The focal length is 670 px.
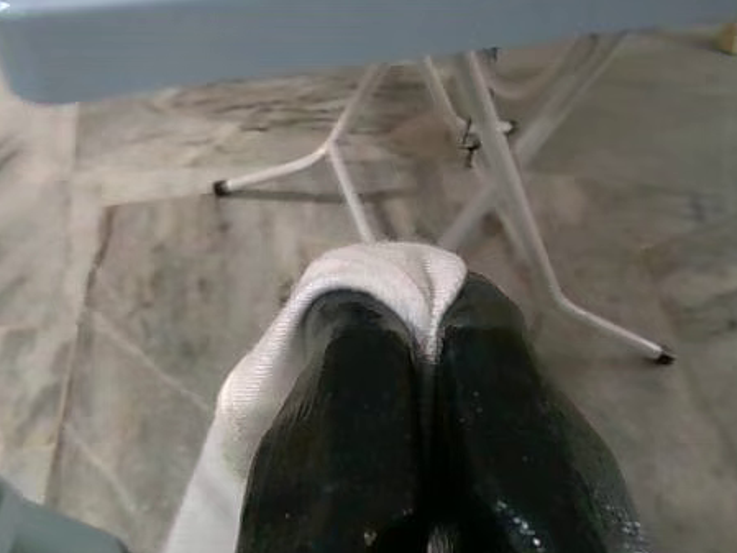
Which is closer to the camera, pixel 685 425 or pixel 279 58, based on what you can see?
pixel 279 58

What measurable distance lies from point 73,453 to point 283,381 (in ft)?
3.133

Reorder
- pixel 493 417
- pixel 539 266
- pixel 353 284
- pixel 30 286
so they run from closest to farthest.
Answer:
pixel 493 417 → pixel 353 284 → pixel 539 266 → pixel 30 286

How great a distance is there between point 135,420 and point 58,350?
17.9cm

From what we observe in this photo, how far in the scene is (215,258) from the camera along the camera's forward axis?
1133 millimetres

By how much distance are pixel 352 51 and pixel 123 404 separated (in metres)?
0.816

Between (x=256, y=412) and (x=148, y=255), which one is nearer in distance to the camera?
(x=256, y=412)

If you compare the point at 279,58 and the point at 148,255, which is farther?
the point at 148,255

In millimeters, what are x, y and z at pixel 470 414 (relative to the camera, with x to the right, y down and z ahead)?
(10, 13, 64)

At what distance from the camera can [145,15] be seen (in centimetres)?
26.4

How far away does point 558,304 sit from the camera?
0.953 m

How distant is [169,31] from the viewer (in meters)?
0.270

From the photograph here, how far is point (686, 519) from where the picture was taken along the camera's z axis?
0.904 meters

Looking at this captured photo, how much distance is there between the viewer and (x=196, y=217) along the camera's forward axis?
1187mm

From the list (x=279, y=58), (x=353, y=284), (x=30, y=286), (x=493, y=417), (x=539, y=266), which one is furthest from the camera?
(x=30, y=286)

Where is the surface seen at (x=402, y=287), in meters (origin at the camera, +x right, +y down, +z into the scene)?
(0.004, 0.002, 0.083)

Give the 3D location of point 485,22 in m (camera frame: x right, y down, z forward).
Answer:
(0.053, -0.114, 0.297)

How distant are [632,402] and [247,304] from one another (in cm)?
61.5

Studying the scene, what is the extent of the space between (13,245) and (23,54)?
0.995 metres

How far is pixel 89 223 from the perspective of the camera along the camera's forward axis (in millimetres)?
1170

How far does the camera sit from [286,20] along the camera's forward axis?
277 mm

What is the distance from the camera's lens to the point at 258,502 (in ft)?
0.209

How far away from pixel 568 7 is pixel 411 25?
0.248 ft
